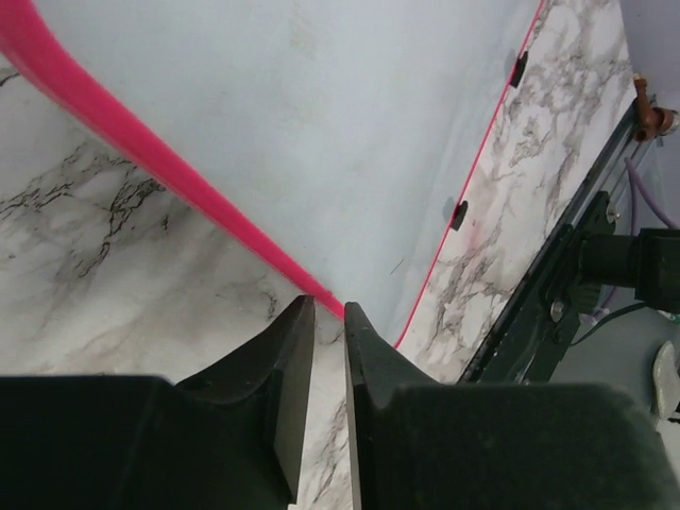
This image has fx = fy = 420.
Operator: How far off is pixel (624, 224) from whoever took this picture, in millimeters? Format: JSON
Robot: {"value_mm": 612}
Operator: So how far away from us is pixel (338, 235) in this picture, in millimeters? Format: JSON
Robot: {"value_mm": 284}
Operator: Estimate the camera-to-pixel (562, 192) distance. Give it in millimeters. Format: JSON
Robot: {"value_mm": 493}
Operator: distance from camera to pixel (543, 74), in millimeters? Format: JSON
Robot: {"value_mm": 442}
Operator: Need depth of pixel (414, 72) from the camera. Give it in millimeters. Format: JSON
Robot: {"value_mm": 308}
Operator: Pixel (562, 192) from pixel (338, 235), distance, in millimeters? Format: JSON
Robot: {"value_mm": 344}
